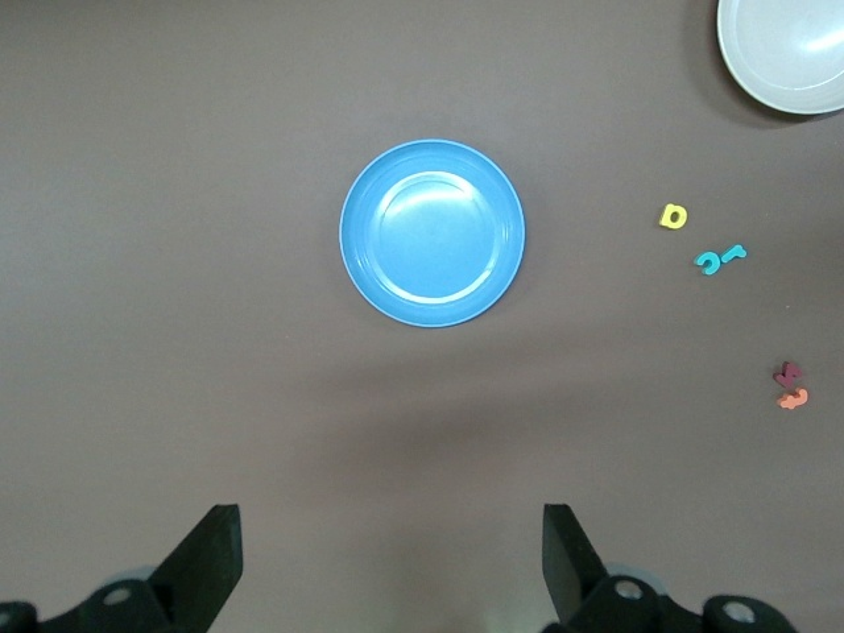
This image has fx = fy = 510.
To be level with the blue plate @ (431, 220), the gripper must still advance 41.0 cm.
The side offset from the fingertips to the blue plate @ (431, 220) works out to 1.6 cm to the right.
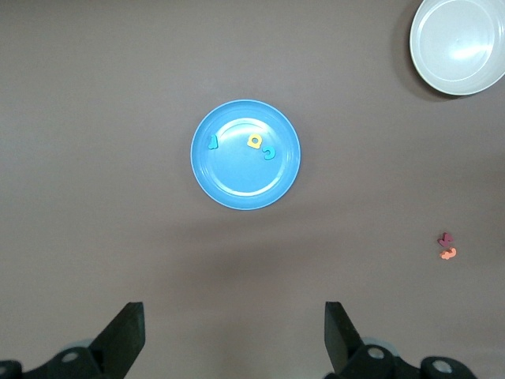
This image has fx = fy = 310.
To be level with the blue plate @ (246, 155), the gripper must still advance 41.6 cm.
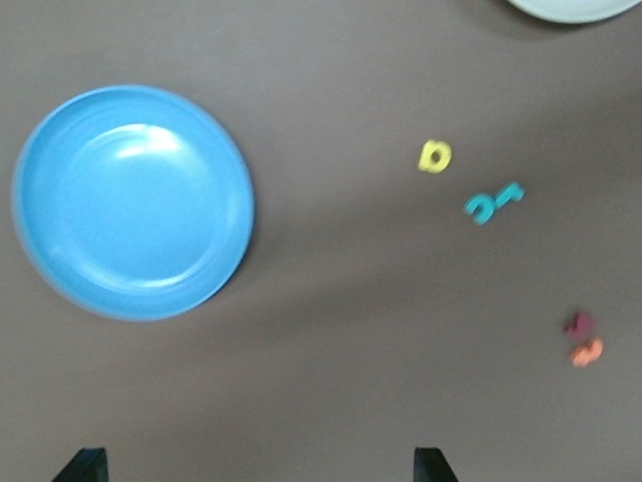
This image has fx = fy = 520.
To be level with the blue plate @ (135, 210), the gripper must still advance 29.9 cm.
